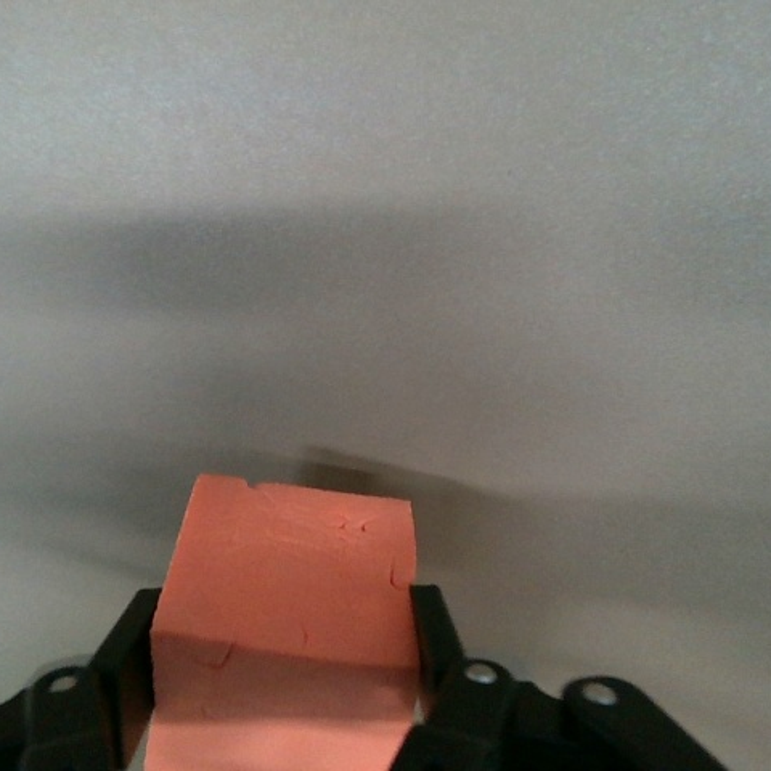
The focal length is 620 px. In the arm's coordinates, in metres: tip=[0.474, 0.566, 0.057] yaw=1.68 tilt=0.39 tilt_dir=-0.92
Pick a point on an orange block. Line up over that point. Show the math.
Orange block: pixel (285, 651)
Spot straight below the gripper: (289, 614)
Offset right in the image ≈ 0.009 m
Offset up in the image ≈ 0.011 m (measured in the arm's xy plane; from this camera angle, the point appears below the landing spot)
Image right, in the arm's axes = (cos(yaw), sin(yaw)) = (cos(1.68), sin(1.68)) = (-0.109, 0.994)
Image up, in the arm's axes = (-sin(yaw), cos(yaw)) = (-0.994, -0.109)
Move = offset right × image right + offset up × image up = 0.009 × (-0.109, 0.994) + 0.011 × (-0.994, -0.109) = (-0.012, 0.008) m
New position = tip + move = (0.474, 0.566) + (-0.012, 0.008) = (0.462, 0.574) m
Distance to move = √((-0.012)² + 0.008²) = 0.014 m
Already lined up (within 0.02 m)? 0.014 < 0.02, so yes
